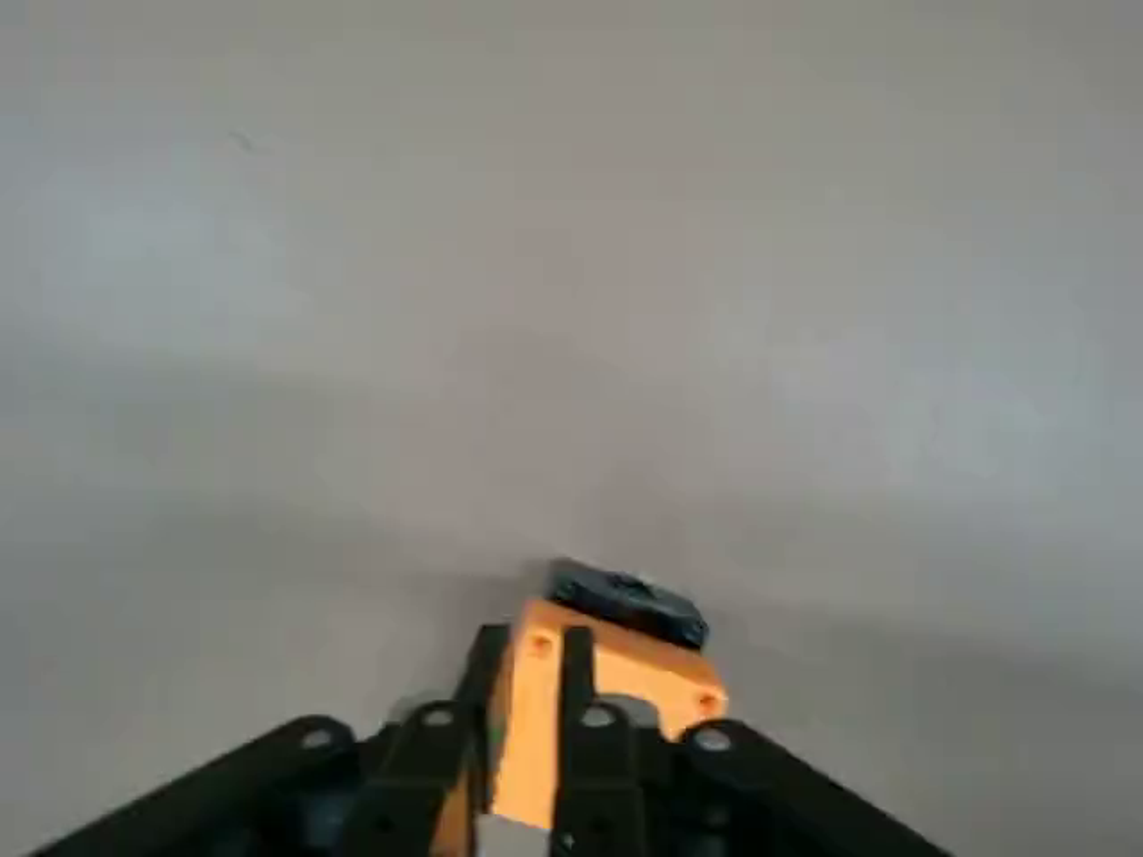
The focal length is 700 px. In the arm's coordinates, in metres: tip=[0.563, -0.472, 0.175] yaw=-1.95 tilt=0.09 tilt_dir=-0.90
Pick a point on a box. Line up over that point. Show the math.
Box: at (627, 677)
Going straight down, the gripper lands at: (547, 527)
Offset right in the image ≈ 0.030 m
Offset up in the image ≈ -0.043 m
Image right, in the arm's axes = (cos(yaw), sin(yaw)) = (cos(-1.95), sin(-1.95)) = (-0.370, -0.929)
Image up, in the arm's axes = (-sin(yaw), cos(yaw)) = (0.929, -0.370)
Move = offset right × image right + offset up × image up = 0.030 × (-0.370, -0.929) + (-0.043) × (0.929, -0.370) = (-0.051, -0.012) m
Goal = tip + move = (0.563, -0.472) + (-0.051, -0.012) = (0.512, -0.484) m
Distance to move = √((-0.051)² + (-0.012)²) = 0.052 m
Lined up before moving (within 0.02 m)? 0.052 ≥ 0.02, so no
